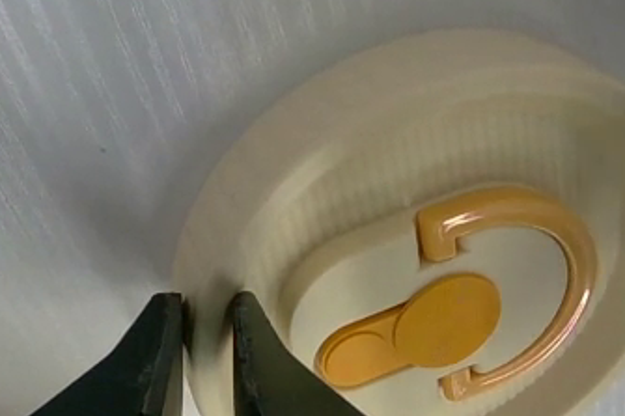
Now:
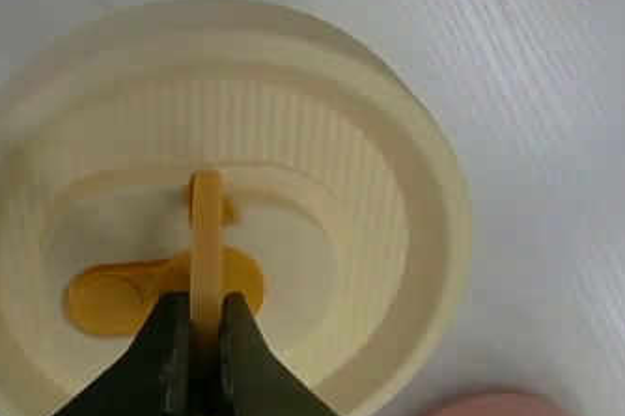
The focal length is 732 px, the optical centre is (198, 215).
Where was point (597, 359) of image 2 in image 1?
out of view
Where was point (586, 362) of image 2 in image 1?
out of view
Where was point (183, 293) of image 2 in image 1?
moved
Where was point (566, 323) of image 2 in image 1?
out of view
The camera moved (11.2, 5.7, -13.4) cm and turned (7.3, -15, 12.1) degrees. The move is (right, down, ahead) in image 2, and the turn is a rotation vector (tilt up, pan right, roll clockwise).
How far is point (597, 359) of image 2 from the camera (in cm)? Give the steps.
In image 1: out of view, so can't triangulate
Estimated depth ≈ 34.0 cm
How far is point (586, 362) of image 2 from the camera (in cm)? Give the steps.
In image 1: out of view, so can't triangulate
Estimated depth ≈ 34.0 cm
